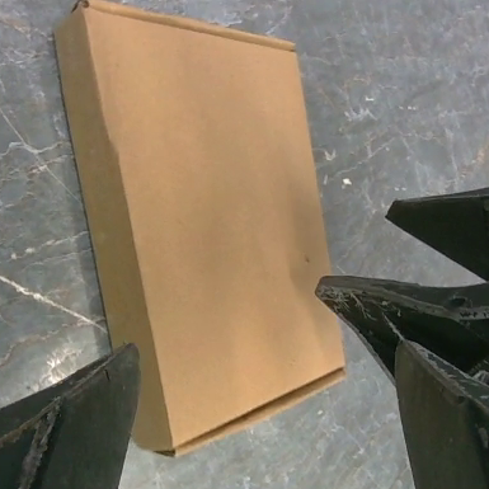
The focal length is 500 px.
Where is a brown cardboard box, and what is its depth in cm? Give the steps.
Pixel: (187, 121)
Edge pixels: (170, 16), (235, 428)
Span in the image = √((235 − 170)² + (428 − 16)²) = 417 px
Physical span ≈ 20.0 cm
Depth = focal length × physical span ÷ span in the image = 500 × 20.0 ÷ 417 = 24.0 cm
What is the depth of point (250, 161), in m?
0.262
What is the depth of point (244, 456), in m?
0.294
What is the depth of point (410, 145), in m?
0.427
